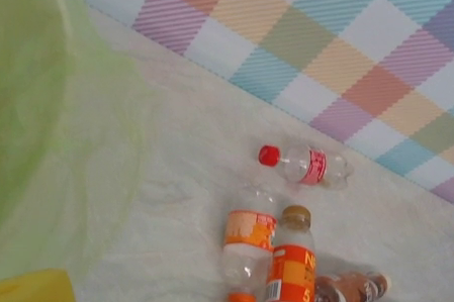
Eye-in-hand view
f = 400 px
Query: Okay, the orange-label bottle near 290,280 versus the pale plastic bottle near 308,166: which one's closer to the camera?
Result: the orange-label bottle
Query: How wide is the pale plastic bottle near 308,166, for grasping purposes?
Result: 0.054 meters
